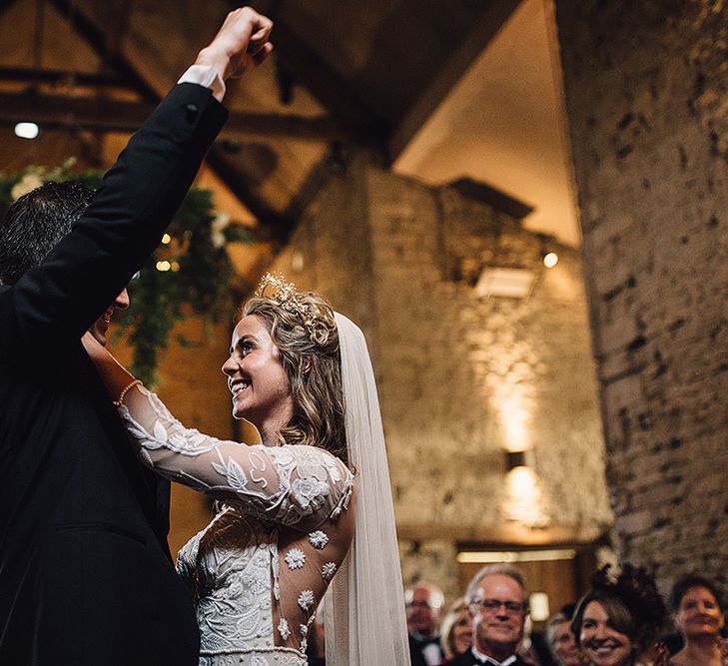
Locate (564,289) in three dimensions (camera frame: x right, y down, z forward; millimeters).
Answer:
(1874, -410, 9266)

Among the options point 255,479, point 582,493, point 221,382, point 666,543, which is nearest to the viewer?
point 255,479

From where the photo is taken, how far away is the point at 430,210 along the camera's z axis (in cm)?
899

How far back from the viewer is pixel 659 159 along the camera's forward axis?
17.0 feet

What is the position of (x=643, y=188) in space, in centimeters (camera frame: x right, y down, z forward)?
(149, -77, 530)

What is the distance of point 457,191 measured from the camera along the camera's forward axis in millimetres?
9109

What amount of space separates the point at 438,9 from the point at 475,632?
517cm

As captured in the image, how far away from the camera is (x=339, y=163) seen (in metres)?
9.12

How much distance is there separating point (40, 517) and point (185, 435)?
312mm

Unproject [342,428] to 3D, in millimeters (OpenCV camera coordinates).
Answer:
(-46, 199, 2057)

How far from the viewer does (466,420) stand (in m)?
8.55

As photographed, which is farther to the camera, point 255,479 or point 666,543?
point 666,543

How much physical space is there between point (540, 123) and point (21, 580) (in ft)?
23.5

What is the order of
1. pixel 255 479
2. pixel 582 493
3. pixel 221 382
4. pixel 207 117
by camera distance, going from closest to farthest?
pixel 207 117 → pixel 255 479 → pixel 582 493 → pixel 221 382

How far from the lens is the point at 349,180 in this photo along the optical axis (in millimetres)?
9234

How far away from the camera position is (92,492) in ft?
4.41

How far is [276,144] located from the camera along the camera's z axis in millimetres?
10156

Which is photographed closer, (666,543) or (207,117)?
(207,117)

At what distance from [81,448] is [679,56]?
14.6ft

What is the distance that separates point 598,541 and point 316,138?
14.3 feet

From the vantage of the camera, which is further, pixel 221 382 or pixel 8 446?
pixel 221 382

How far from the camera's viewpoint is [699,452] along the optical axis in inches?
189

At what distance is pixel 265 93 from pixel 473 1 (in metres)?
2.90
